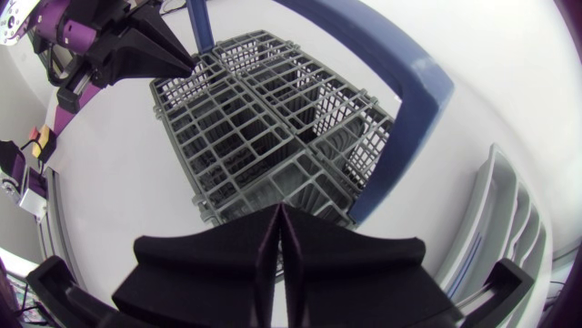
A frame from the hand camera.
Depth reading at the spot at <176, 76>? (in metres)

0.163 metres

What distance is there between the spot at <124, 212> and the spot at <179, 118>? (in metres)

0.193 metres

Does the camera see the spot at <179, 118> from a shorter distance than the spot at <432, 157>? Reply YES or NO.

YES

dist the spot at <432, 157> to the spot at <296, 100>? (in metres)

0.250 metres

